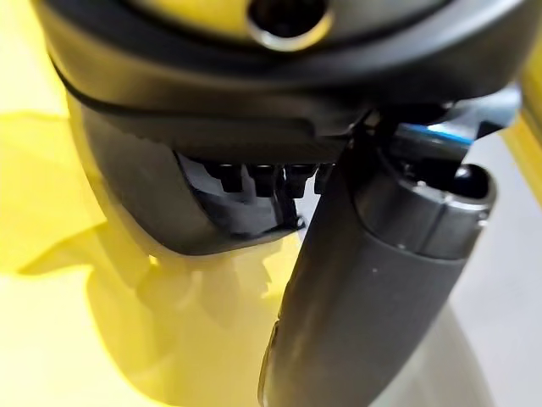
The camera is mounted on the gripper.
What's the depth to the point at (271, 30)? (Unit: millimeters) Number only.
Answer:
43
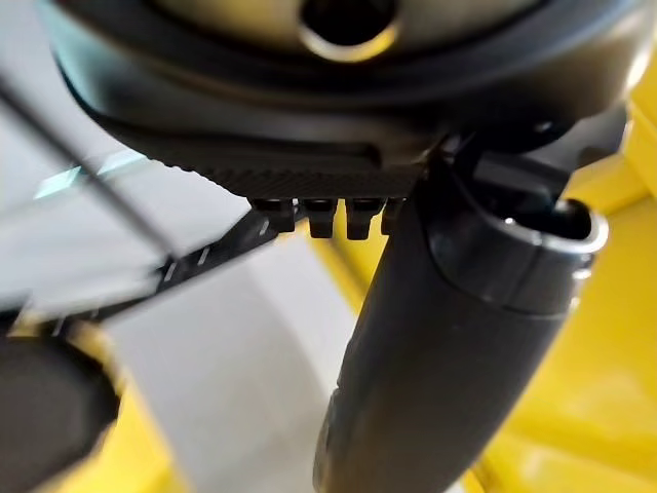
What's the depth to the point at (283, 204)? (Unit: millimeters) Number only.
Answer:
107
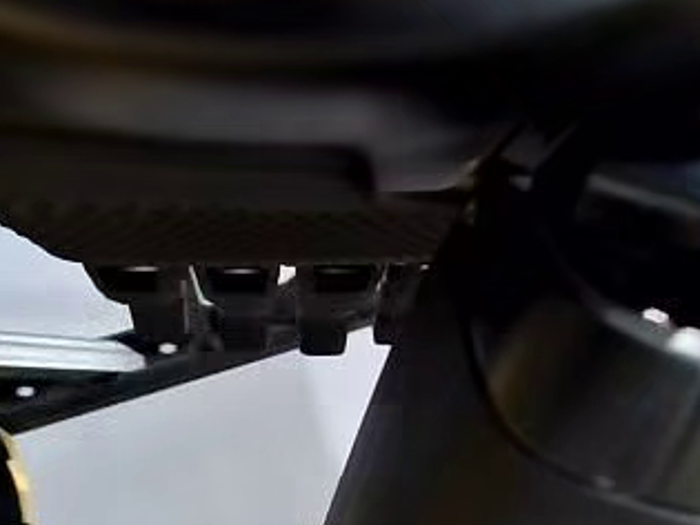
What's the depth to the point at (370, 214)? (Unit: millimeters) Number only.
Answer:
66
